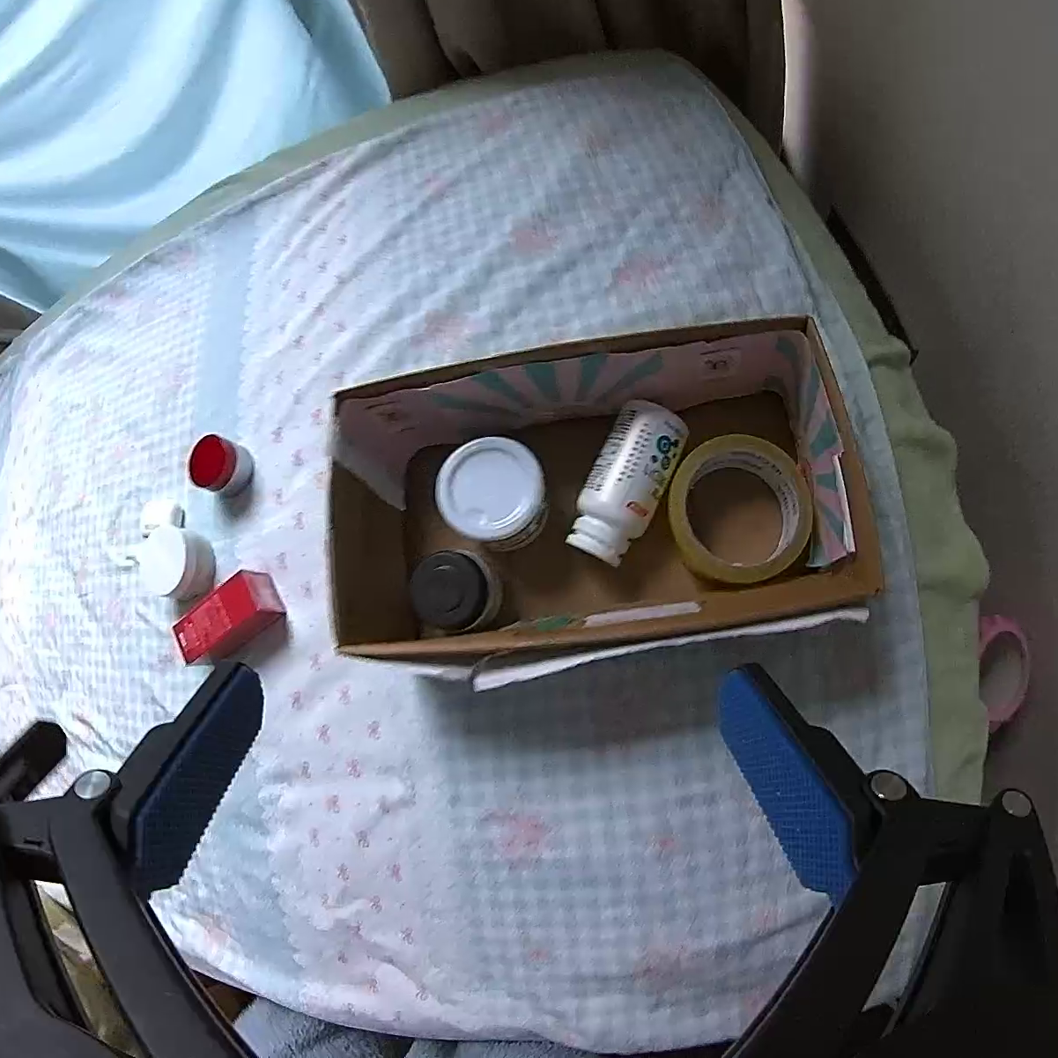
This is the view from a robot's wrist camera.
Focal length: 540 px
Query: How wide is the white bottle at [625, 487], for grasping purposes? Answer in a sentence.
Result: The estimated width of the white bottle at [625, 487] is 0.049 m.
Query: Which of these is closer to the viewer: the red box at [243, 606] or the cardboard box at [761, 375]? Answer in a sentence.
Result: For the red box at [243, 606] versus the cardboard box at [761, 375], closer to the camera is the cardboard box.
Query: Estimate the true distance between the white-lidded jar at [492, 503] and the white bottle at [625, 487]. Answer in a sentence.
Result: Taking depth into account, the white-lidded jar at [492, 503] and the white bottle at [625, 487] are 0.084 m apart.
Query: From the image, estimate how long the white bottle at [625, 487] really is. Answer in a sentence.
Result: Judging from the image, the white bottle at [625, 487] is about 0.106 m long.
